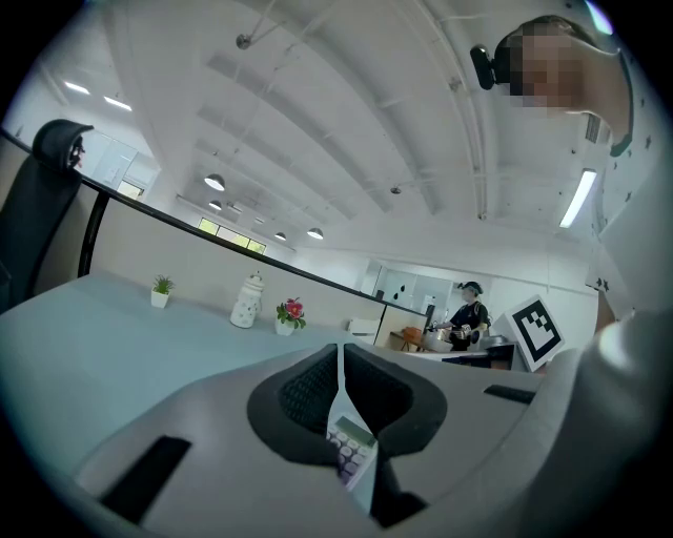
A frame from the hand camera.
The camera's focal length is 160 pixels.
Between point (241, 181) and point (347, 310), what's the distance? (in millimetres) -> about 5377 millimetres
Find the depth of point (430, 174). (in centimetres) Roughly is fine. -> about 261 centimetres
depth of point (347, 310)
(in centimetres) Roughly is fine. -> about 102 centimetres
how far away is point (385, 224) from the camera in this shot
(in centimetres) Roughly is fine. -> about 442 centimetres
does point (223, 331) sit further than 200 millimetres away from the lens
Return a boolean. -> true
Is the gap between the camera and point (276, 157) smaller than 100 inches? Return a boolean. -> false
